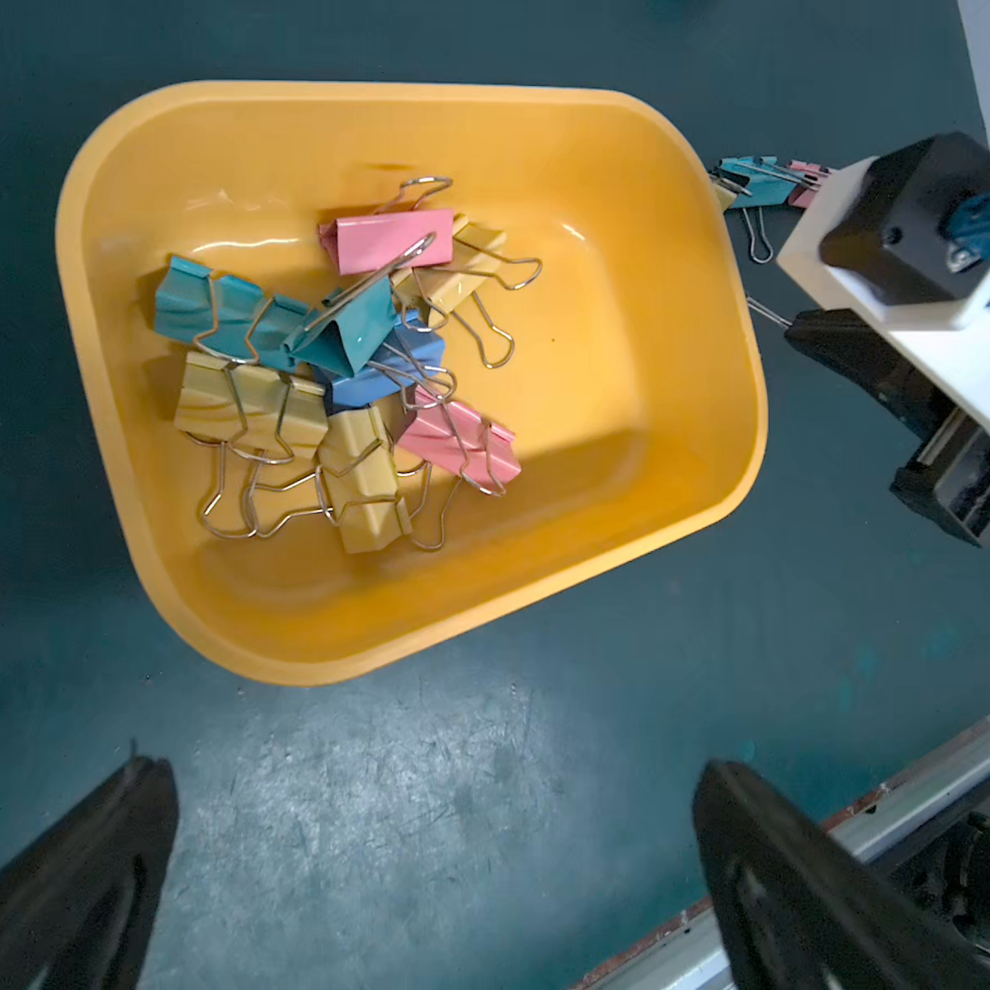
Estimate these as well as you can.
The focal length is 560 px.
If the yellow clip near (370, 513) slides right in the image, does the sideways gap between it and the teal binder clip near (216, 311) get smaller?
no
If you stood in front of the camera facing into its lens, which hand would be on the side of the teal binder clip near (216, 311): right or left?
right
